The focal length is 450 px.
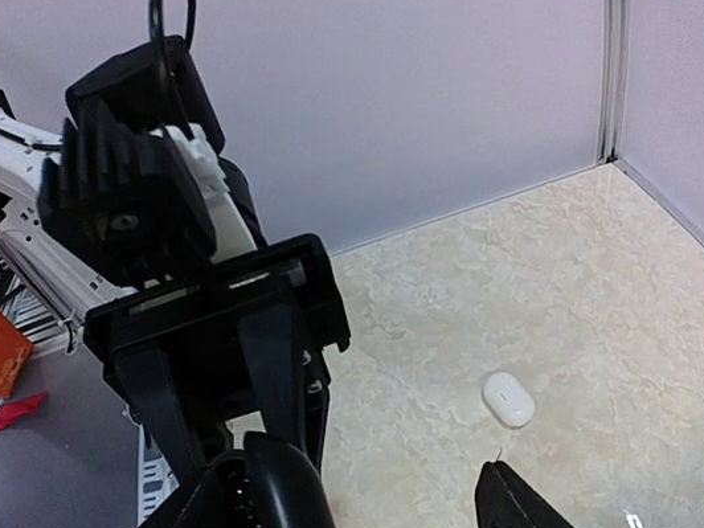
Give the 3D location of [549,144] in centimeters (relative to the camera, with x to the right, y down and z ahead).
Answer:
(34.0, -20.3, 70.7)

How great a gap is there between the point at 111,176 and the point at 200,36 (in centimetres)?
48.5

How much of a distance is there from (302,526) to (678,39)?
2.301 feet

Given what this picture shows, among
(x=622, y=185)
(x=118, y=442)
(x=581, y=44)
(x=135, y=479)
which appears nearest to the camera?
(x=135, y=479)

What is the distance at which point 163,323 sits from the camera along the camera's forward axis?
0.483 ft

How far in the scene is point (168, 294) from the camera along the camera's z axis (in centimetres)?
15.7

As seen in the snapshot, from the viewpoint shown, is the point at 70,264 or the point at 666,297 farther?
the point at 666,297

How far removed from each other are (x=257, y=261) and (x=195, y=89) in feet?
0.295

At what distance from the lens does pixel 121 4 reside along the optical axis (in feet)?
1.392

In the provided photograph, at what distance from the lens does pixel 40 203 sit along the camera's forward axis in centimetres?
8.5

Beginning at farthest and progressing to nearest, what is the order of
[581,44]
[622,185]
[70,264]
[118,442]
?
[622,185], [581,44], [118,442], [70,264]

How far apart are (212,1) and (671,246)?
689 mm

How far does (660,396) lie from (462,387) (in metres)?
0.232

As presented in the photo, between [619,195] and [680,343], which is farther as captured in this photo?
[619,195]

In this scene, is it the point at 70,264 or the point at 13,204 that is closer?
the point at 13,204

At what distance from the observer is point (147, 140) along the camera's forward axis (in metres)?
0.091

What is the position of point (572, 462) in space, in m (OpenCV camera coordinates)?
(0.223, 0.201, 0.390)

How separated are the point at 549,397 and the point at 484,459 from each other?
0.100 meters

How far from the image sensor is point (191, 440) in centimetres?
12.8

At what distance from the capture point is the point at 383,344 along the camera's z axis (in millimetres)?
553

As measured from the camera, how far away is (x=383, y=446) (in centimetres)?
45.7

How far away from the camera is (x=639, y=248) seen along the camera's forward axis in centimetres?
55.1

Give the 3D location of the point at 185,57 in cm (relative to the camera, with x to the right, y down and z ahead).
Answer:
(-7.5, -9.4, 18.2)
